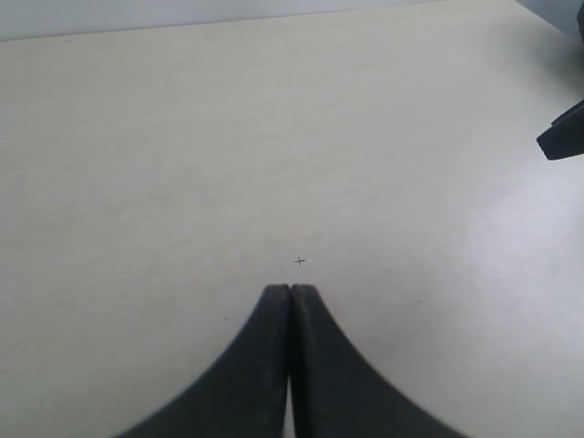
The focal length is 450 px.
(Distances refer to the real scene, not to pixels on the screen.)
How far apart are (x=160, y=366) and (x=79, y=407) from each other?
52 millimetres

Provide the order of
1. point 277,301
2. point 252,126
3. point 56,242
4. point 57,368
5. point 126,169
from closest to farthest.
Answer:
point 277,301
point 57,368
point 56,242
point 126,169
point 252,126

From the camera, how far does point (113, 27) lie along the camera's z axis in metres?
0.576

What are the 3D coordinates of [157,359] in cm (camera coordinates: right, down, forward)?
(-9.2, 11.1, 31.2)

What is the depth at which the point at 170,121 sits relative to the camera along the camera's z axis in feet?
1.573

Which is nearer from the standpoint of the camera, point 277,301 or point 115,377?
point 277,301

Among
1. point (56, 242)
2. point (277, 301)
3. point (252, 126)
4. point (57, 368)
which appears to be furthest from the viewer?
point (252, 126)

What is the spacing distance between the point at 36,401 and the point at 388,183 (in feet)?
1.145

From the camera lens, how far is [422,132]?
1.759ft

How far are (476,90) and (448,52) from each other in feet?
0.324

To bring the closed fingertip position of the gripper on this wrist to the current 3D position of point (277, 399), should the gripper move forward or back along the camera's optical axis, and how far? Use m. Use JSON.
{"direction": "back", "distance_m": 0.051}

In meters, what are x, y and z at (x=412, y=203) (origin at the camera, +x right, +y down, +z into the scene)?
(0.123, 0.005, 0.452)

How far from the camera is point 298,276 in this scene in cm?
37.2

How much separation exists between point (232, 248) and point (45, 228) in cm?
15.1

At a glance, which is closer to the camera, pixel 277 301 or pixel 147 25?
pixel 277 301

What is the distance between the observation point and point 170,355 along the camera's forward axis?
315 millimetres

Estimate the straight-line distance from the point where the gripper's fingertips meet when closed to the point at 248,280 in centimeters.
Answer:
24.8

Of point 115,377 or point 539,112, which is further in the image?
point 539,112

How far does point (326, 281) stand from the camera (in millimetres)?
373

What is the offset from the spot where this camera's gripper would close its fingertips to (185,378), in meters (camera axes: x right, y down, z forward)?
(-0.072, 0.090, 0.187)

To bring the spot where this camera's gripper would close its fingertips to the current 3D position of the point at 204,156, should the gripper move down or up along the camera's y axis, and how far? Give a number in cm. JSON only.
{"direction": "up", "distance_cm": 7.4}

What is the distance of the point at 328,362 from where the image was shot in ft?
0.261

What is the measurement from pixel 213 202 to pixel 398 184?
0.192 m

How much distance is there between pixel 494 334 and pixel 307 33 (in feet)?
1.559

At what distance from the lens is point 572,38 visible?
0.801 metres

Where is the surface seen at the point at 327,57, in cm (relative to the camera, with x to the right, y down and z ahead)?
(5.1, -19.3, 61.8)

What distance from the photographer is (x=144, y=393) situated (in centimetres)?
29.6
